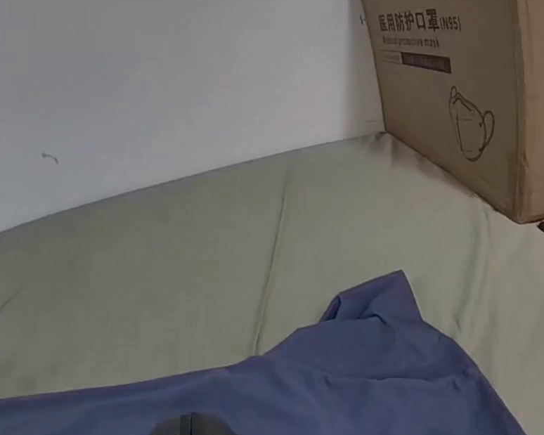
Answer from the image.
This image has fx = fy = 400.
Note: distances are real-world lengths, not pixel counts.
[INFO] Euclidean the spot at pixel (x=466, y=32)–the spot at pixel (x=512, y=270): 14.7 in
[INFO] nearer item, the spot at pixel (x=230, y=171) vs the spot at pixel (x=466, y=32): The spot at pixel (x=466, y=32)
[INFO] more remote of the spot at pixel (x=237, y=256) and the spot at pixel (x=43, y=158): The spot at pixel (x=43, y=158)
